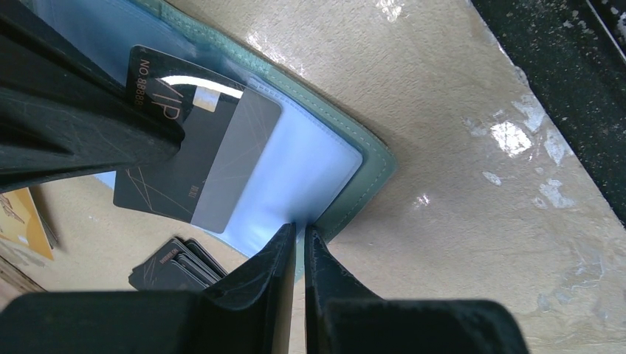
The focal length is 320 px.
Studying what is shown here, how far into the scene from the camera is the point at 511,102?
0.10m

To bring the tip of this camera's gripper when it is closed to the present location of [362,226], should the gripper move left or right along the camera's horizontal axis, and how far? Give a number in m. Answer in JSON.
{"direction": "right", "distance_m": 0.028}

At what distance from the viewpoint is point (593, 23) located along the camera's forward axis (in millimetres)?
92

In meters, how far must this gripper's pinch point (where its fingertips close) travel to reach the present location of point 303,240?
0.007

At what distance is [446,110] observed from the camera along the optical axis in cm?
10.5

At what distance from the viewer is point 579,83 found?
10.2cm

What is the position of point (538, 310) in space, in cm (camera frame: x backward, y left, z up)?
(-13.6, -9.6, -5.7)

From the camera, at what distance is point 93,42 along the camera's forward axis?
12.6cm

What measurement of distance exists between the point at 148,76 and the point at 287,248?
3.09 inches

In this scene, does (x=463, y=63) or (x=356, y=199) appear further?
(x=356, y=199)

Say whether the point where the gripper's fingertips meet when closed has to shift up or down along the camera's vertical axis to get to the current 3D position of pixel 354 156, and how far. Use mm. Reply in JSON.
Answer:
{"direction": "up", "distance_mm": 33}

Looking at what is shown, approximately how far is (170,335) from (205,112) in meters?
0.10

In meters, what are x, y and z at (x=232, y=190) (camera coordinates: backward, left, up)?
(-0.147, 0.040, -0.005)

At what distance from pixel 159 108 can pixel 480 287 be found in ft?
0.50

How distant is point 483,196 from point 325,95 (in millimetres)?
69

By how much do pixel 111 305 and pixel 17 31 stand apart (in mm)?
99

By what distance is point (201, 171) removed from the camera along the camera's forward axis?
0.14 m

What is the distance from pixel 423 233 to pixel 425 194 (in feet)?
0.07

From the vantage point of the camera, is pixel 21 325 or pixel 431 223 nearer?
pixel 21 325

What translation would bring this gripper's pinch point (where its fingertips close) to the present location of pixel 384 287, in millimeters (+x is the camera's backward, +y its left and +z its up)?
(-10, -41, -30)

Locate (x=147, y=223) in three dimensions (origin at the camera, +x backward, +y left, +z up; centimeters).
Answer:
(-19.4, 10.5, -2.7)

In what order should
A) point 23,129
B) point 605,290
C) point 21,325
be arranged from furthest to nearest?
point 605,290
point 23,129
point 21,325

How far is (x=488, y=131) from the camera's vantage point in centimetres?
10.4

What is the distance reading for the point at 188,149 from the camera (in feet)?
0.43

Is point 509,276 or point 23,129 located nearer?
point 23,129

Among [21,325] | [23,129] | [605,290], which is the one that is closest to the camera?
[21,325]

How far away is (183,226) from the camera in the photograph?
0.18m
